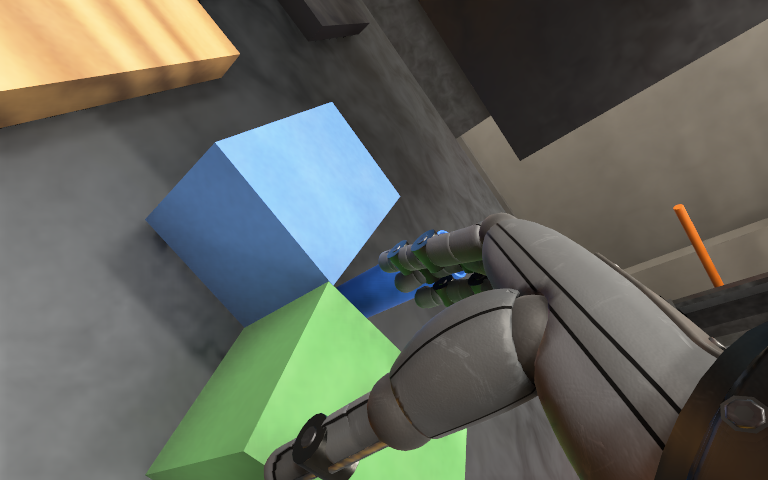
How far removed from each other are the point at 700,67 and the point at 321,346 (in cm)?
433.7

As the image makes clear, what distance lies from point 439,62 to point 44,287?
77.64 inches

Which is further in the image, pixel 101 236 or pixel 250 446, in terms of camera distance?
pixel 101 236

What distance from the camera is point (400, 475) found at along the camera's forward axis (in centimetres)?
17.2

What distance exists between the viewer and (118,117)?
0.756 feet

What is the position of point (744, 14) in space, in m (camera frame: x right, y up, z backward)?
(0.393, 0.246, -0.402)

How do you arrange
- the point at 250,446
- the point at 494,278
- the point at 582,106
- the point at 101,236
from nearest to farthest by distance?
the point at 494,278 → the point at 250,446 → the point at 101,236 → the point at 582,106

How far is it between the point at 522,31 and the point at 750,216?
4.673 metres

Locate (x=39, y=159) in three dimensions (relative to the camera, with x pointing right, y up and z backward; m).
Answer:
(-0.175, 0.041, -0.187)

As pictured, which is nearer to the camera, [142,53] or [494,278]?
[494,278]

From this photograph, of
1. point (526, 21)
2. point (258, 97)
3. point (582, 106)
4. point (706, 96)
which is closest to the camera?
point (258, 97)

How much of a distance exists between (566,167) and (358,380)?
4246 millimetres

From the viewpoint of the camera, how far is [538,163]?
3.926m

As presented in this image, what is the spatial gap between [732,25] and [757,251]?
4.496m

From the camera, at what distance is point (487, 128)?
388.8 centimetres

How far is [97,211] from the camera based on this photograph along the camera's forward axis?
0.198 metres

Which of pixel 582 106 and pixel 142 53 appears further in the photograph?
pixel 582 106

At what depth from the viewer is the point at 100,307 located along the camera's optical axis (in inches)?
7.07

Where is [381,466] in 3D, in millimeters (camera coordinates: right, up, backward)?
(-1, -102, -166)

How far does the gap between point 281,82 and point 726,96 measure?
4325mm

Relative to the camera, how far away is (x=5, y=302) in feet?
0.508

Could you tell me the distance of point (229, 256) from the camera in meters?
0.207

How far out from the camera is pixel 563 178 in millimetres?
3934
